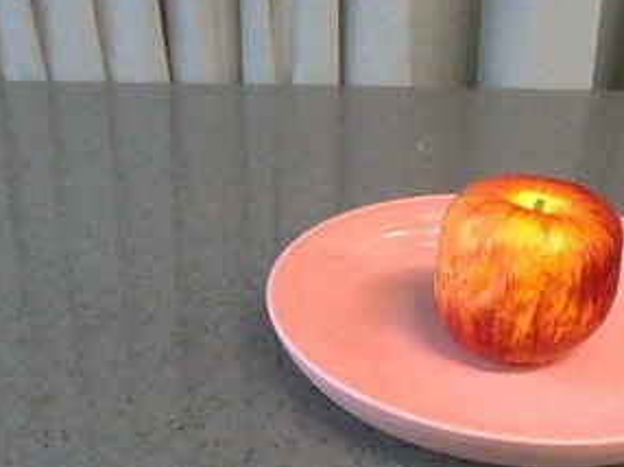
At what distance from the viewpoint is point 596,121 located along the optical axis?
25.76 inches

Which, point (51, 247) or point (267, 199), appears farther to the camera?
point (267, 199)

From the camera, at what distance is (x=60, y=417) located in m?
0.310

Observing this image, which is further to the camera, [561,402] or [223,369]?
[223,369]

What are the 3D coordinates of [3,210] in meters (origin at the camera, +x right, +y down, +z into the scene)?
(-0.170, -0.012, 0.491)

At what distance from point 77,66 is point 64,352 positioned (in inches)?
17.13

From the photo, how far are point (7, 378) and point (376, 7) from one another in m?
0.464

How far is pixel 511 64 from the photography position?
722mm

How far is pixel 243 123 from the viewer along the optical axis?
63.9 cm

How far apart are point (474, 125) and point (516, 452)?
0.415 meters

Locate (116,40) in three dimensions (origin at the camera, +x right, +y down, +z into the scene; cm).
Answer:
(-15.7, -15.4, 72.6)

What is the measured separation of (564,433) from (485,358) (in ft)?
0.164

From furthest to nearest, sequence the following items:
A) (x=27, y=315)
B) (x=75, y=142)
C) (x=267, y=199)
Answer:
(x=75, y=142), (x=267, y=199), (x=27, y=315)

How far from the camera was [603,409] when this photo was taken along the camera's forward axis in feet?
0.999

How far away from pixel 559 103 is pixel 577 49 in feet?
0.167

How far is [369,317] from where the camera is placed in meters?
0.364

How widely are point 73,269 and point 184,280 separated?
0.187 feet

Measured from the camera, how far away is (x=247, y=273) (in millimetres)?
415

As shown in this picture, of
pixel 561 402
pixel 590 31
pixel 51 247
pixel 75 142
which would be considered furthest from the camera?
pixel 590 31

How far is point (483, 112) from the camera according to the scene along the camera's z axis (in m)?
0.670

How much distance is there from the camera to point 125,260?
1.409 ft

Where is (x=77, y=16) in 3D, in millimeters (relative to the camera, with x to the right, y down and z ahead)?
(-185, -170, 714)

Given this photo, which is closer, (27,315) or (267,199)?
(27,315)
